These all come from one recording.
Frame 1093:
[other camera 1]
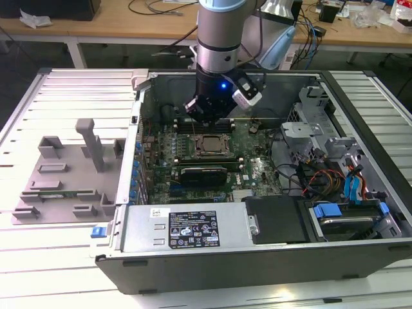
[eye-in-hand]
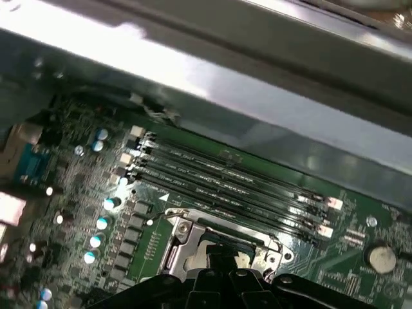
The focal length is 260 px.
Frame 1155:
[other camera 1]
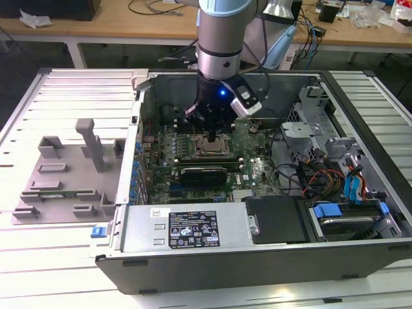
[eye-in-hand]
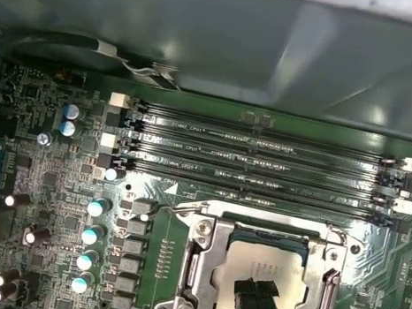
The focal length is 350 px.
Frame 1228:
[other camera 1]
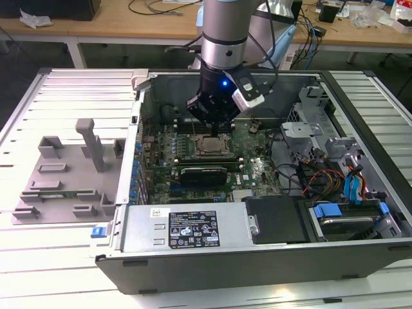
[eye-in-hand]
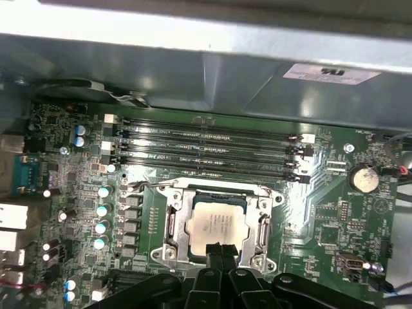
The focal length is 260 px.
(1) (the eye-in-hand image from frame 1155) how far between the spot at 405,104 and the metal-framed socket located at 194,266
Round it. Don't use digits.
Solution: five inches
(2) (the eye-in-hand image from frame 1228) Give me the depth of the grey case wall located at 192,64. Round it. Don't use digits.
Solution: four inches
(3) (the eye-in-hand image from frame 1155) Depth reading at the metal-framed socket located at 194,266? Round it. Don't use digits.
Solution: seven inches
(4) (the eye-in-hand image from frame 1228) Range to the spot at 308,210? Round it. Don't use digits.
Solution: eight inches
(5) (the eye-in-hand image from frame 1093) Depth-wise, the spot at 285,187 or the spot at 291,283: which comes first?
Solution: the spot at 291,283
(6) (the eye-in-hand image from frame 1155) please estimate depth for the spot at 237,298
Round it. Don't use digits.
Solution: six inches
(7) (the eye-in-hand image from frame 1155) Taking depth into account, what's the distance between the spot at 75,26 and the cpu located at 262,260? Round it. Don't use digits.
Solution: five inches
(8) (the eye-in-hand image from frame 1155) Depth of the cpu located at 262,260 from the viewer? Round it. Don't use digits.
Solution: seven inches
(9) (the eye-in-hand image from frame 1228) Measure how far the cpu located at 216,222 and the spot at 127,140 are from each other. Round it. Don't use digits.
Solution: four inches
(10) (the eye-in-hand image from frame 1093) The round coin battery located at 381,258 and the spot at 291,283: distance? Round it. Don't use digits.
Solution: five inches
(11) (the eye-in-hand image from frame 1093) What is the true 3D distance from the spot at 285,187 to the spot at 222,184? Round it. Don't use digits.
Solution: two inches
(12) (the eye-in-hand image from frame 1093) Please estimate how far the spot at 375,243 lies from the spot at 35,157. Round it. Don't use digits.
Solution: ten inches
